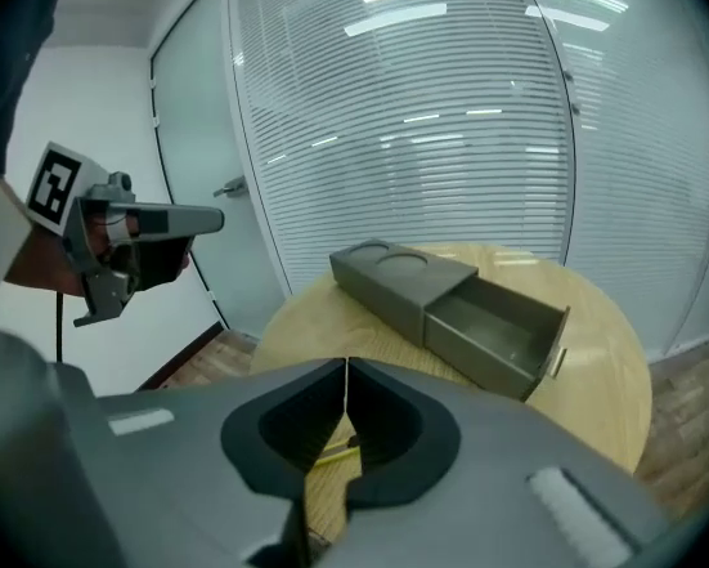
- sensor-to-pixel [327, 156] distance (centimeters): 56.0
- farther object (pixel [478, 365] | the long grey box @ [422, 286]): long grey box @ [422, 286]
- farther one between pixel [350, 235] and pixel [444, 291]: pixel [350, 235]
- nearer item, pixel [193, 271] vs pixel [457, 367]: pixel [457, 367]
- camera range to pixel [274, 255] (centimeters): 85.0
